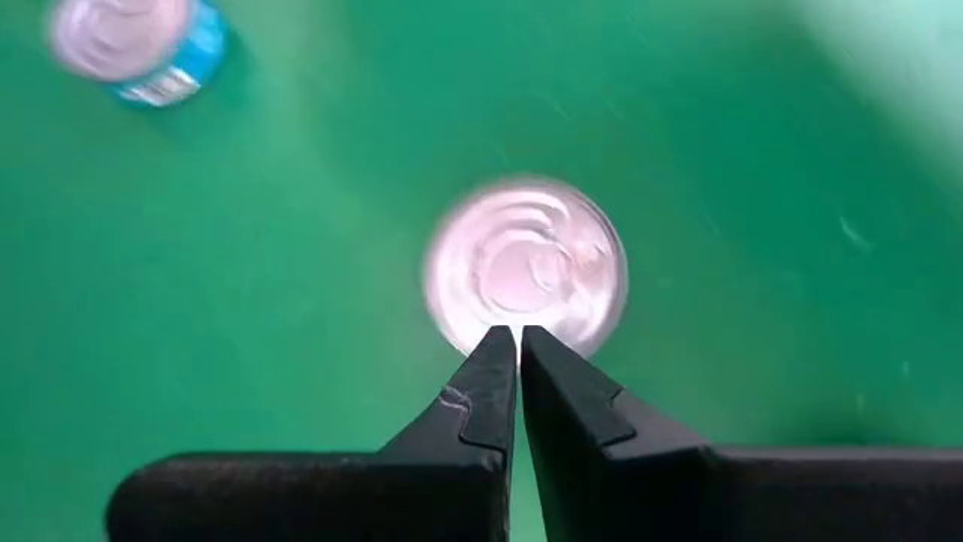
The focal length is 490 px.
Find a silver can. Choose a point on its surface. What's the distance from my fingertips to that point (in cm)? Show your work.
Where the fingertips would meet: pixel (525, 351), depth ≈ 10.9 cm
Silver can: pixel (527, 264), depth ≈ 21.3 cm
Forward = object depth - fingertip depth = 21.3 - 10.9 = 10.4 cm
Right of the fingertips ≈ 1.1 cm
Down from the fingertips ≈ -2.0 cm
Distance = sqrt(forward^2 + right^2 + down^2) = sqrt(10.4^2 + 1.1^2 + (-2.0)^2) = 10.6 cm
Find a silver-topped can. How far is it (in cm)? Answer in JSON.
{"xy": [145, 45], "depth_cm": 26.4}
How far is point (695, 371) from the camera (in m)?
0.222
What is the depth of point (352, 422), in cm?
23.8
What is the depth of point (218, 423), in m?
0.247
